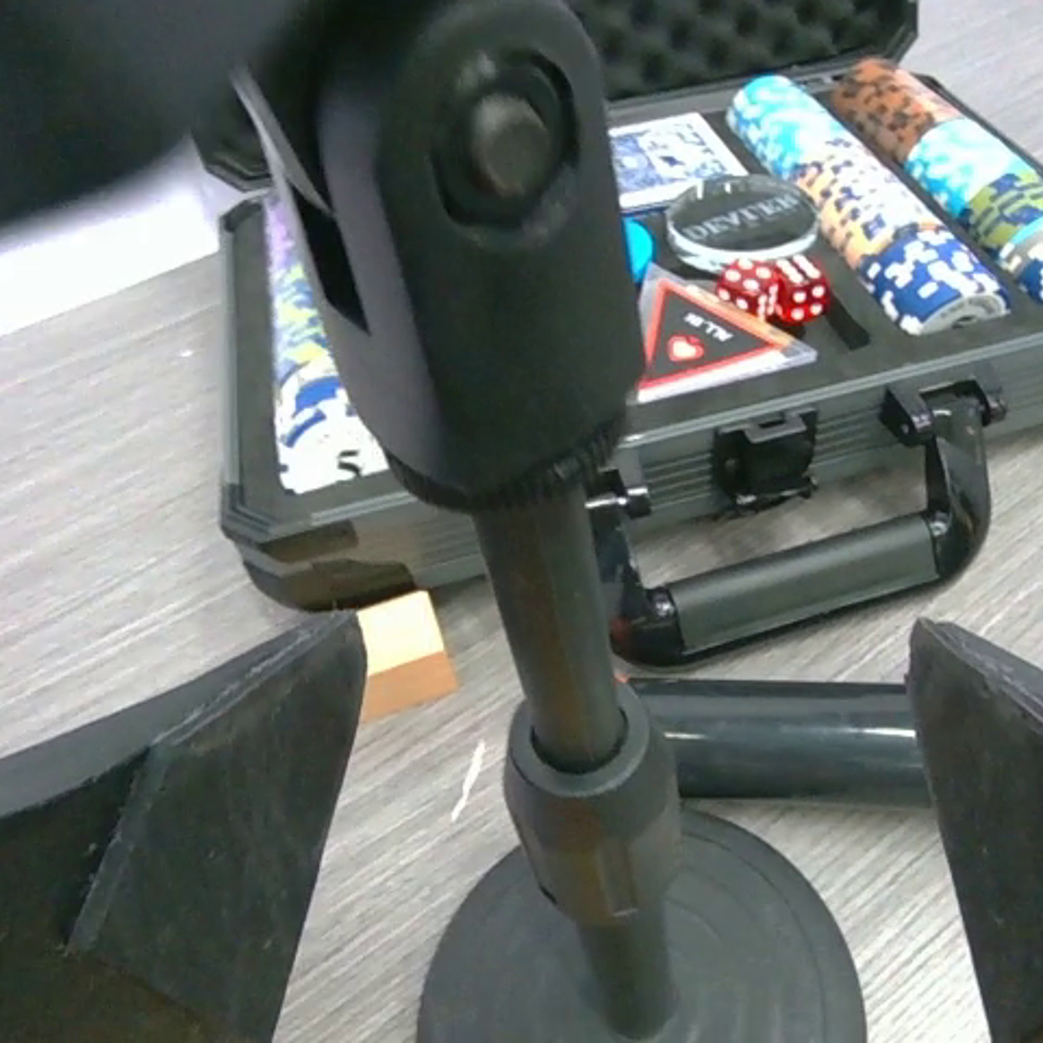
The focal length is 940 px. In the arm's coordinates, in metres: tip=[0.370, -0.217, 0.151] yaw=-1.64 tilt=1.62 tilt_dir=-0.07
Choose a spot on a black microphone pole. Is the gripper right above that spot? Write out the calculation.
Black microphone pole: at (568, 631)
Spot straight below the gripper: (667, 915)
Gap right in the picture ≈ -0.003 m
Gap up in the picture ≈ -0.029 m, after correcting for the viewing angle (in raw pixels, the point is above the landing spot)
Picture right, in the arm's axes = (cos(yaw), sin(yaw)) = (cos(-1.64), sin(-1.64)) = (-0.069, -0.998)
Picture up, in the arm's axes = (-sin(yaw), cos(yaw)) = (0.998, -0.069)
Move = gap right * picture right + gap up * picture up = -0.003 * (-0.069, -0.998) + (-0.029) * (0.998, -0.069) = (-0.029, 0.005) m
New position = tip + move = (0.370, -0.217) + (-0.029, 0.005) = (0.341, -0.212) m
Distance to move = sqrt((-0.029)^2 + 0.005^2) = 0.029 m
Lined up (within 0.02 m)? 0.029 >= 0.02, so no
